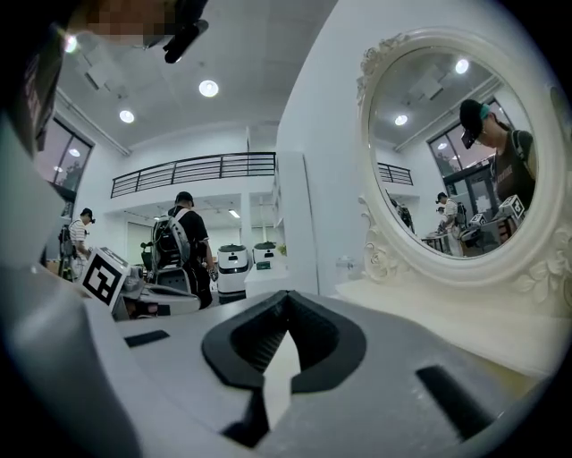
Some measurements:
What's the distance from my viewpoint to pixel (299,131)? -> 50.9 inches
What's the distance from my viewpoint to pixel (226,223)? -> 190.7 inches
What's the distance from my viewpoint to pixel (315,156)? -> 37.6 inches
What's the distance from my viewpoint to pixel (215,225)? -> 183.9 inches
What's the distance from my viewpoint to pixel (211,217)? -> 181.4 inches
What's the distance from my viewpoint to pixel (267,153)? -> 145.9 inches
